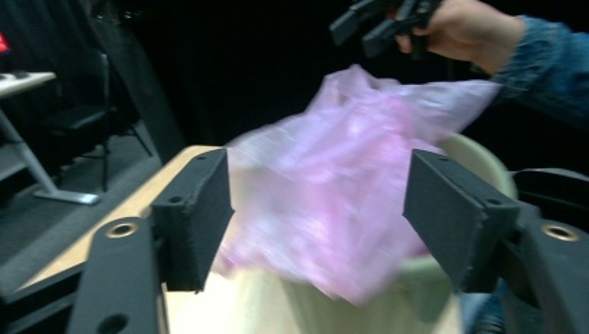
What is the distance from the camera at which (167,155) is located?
166.2 cm

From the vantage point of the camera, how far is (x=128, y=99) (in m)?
2.060

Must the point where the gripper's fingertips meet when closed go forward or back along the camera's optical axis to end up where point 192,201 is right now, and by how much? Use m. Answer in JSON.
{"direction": "back", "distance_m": 0.038}

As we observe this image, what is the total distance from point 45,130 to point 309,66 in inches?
63.76

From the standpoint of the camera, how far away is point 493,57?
358 mm

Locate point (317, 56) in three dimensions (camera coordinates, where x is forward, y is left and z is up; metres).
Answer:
(1.220, -0.099, 0.446)

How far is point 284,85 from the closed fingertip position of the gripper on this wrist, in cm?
127.1

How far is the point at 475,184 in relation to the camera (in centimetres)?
7.9

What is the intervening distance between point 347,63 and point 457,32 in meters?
0.897

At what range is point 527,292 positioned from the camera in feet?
0.201

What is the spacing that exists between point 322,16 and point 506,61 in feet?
2.961

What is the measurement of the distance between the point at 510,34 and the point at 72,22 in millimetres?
2614

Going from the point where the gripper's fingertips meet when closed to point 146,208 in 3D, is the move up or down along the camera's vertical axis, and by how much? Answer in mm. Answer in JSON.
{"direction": "down", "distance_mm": 72}

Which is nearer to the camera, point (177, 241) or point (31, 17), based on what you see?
point (177, 241)

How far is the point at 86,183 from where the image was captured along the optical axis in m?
1.931

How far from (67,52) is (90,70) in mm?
248

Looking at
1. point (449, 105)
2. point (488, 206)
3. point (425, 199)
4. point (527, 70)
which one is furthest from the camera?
point (527, 70)

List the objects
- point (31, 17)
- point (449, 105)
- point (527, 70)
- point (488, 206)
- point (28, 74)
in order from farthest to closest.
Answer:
point (31, 17) > point (28, 74) > point (527, 70) > point (449, 105) > point (488, 206)

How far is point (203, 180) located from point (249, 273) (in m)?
0.369

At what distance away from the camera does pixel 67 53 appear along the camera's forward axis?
193.1 centimetres

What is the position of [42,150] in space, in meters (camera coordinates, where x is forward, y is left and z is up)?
(1.965, 1.654, 0.101)

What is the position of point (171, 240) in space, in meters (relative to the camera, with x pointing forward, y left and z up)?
(0.074, 0.030, -0.018)

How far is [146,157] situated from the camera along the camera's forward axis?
212.3 centimetres

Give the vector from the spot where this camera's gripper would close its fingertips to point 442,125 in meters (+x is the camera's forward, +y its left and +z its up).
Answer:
(0.172, -0.131, 0.045)

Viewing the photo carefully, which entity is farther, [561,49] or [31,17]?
[31,17]

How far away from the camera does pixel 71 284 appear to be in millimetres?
66
